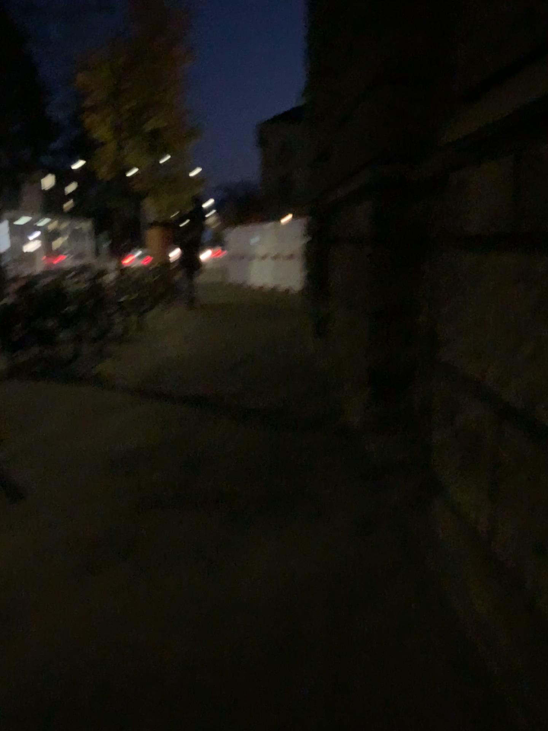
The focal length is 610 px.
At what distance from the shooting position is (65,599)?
235 centimetres

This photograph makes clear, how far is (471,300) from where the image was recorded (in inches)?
88.0

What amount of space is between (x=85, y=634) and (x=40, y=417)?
120 inches

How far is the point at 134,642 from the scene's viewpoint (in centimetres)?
209

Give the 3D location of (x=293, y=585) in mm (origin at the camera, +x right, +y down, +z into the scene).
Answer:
(84, 901, 2420)

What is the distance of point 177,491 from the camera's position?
3.36 metres

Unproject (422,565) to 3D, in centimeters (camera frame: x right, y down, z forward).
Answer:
(62, 86, 252)

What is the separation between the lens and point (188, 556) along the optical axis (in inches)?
104

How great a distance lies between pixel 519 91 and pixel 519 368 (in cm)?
84

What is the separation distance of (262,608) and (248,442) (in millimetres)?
1908

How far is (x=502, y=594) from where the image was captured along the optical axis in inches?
78.7

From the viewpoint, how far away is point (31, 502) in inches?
128

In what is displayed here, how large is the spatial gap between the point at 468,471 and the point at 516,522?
0.40 meters

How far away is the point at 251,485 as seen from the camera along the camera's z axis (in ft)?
11.2

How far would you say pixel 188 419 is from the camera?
4.69 m

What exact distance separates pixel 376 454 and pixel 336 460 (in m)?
0.25

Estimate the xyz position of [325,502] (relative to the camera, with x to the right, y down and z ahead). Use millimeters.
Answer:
(272, 752, 3172)
